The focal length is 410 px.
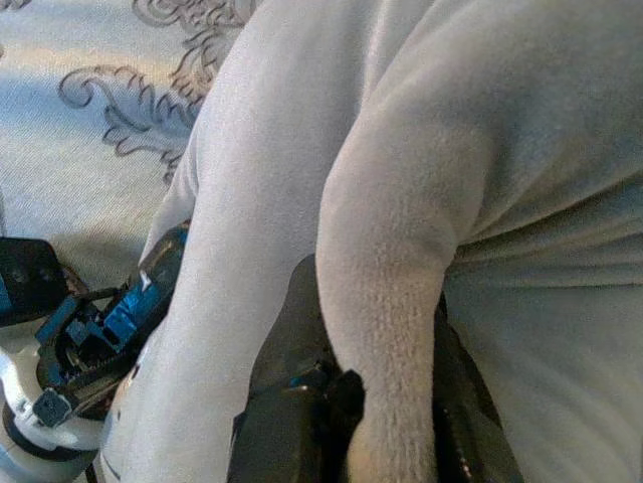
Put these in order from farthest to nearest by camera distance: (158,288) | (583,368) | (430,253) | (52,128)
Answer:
(52,128) → (158,288) → (583,368) → (430,253)

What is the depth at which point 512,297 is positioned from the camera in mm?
99

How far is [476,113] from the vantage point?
0.061 m

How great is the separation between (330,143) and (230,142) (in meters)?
0.030

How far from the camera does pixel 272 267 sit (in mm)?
99

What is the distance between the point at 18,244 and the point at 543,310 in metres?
0.230

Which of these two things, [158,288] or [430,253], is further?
[158,288]

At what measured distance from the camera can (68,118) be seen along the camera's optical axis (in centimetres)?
24.0

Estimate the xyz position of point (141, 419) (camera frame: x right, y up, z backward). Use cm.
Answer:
(-5.2, -5.2, -11.6)

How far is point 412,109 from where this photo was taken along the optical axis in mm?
61

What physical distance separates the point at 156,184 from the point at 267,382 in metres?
0.214

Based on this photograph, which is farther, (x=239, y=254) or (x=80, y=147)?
(x=80, y=147)

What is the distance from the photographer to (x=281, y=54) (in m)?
0.108

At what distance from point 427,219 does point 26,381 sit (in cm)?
19.9

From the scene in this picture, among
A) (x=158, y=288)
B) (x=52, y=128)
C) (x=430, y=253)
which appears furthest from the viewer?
(x=52, y=128)

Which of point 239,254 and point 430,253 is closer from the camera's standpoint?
point 430,253

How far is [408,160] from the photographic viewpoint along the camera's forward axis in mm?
60

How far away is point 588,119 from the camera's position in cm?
6.0

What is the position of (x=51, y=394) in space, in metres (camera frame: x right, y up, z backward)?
(-0.098, -0.057, -0.147)

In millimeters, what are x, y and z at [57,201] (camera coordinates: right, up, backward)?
(-153, 21, -235)

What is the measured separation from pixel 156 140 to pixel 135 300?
0.375 feet

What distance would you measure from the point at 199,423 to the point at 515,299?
0.269 ft

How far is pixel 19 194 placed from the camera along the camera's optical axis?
0.761ft
